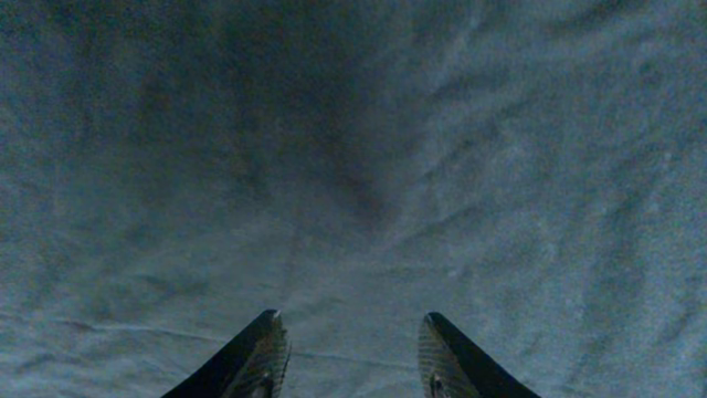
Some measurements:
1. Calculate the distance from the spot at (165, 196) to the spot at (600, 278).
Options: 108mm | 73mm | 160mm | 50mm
160mm
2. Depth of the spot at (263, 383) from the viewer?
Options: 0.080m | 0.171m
0.080m
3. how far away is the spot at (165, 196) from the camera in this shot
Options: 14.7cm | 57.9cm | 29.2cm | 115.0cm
14.7cm
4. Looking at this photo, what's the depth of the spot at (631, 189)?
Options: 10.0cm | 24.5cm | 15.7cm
10.0cm
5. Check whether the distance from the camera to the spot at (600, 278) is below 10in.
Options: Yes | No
Yes
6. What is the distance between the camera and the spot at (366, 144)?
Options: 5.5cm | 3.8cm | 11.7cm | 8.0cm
11.7cm
